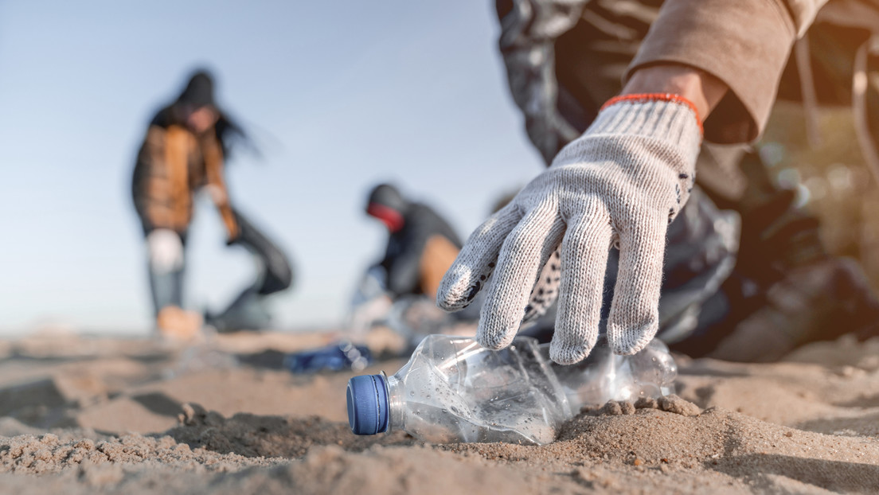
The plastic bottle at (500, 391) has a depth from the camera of 37.6 centimeters.
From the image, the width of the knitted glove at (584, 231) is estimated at 9.0 centimeters.
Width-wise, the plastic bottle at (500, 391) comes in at 5.3 centimeters.
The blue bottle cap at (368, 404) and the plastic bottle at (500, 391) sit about 9.2 centimeters from each other.
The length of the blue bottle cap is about 3.0 centimeters.
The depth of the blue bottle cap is 31.9 centimeters.
